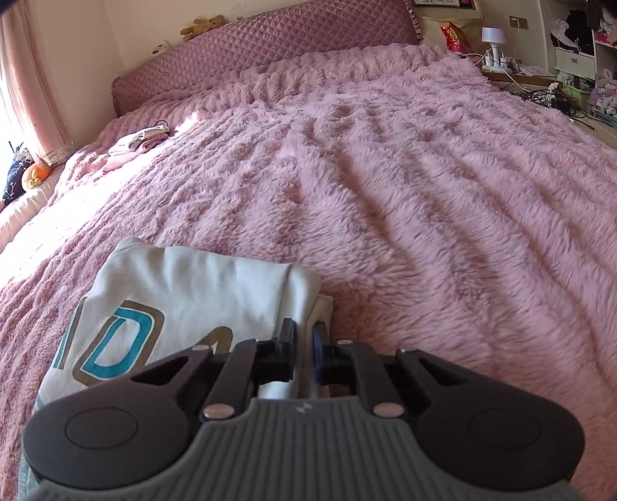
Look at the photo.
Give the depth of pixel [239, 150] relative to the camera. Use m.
0.523 metres

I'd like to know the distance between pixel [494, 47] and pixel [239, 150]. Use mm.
1112 millimetres

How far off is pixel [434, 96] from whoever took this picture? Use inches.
22.6 inches

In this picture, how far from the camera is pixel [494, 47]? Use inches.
28.4 inches

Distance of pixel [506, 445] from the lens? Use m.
0.039 metres

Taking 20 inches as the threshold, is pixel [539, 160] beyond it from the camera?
no

